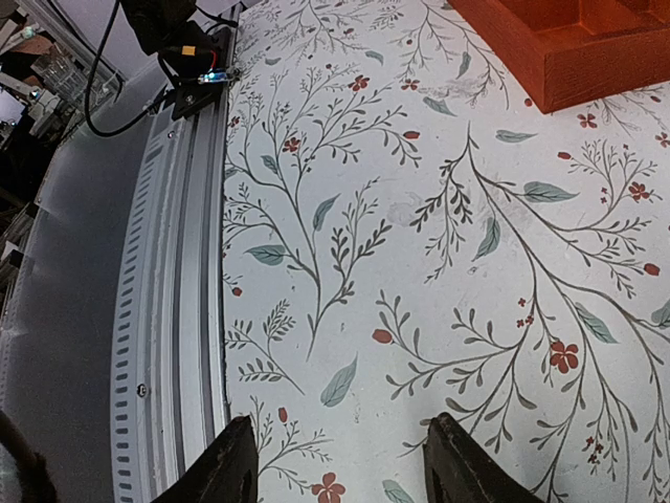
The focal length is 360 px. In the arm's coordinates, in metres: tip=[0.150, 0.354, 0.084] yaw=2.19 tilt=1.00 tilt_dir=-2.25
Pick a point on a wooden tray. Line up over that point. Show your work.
Wooden tray: at (573, 51)
Going straight down, the gripper lands at: (401, 428)
Error right in the image ~ 0.133 m
Error up in the image ~ 0.164 m
Image right, in the arm's axes = (cos(yaw), sin(yaw)) = (cos(2.19), sin(2.19)) = (-0.580, 0.814)
Image up, in the arm's axes = (-sin(yaw), cos(yaw)) = (-0.814, -0.580)
Move = error right * image right + error up * image up = 0.133 * (-0.580, 0.814) + 0.164 * (-0.814, -0.580) = (-0.211, 0.013) m
Goal = tip + move = (0.150, 0.354) + (-0.211, 0.013) = (-0.061, 0.367) m
Length of the move = sqrt((-0.211)**2 + 0.013**2) = 0.211 m
Lined up already (within 0.02 m)? 0.211 >= 0.02, so no
